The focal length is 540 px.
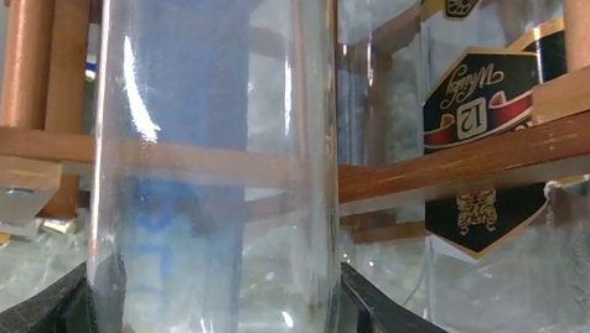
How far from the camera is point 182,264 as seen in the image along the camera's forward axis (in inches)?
4.16

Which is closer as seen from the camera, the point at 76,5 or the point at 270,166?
the point at 270,166

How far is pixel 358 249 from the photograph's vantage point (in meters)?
0.34

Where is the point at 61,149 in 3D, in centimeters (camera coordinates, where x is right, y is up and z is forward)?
(-6.9, 0.5, 15.4)

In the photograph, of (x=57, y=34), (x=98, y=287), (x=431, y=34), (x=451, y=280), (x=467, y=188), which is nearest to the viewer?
(x=98, y=287)

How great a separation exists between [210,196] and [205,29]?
0.04 m

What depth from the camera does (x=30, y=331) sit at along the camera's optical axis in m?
0.08

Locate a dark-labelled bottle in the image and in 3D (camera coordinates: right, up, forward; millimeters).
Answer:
(480, 46), at (60, 39, 186)

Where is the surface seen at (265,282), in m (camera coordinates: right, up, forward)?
(-0.006, -0.024, 0.109)

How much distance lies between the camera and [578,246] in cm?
15.2

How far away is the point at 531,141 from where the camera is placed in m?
0.12

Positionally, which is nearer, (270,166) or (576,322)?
(270,166)

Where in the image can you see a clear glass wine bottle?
(213, 133)

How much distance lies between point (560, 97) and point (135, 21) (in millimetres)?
90

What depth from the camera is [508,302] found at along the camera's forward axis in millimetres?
165

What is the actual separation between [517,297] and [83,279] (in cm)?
12.3

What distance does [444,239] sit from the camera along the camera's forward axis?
18.7cm

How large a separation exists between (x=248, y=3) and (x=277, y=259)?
0.06m

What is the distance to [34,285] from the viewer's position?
0.41 m
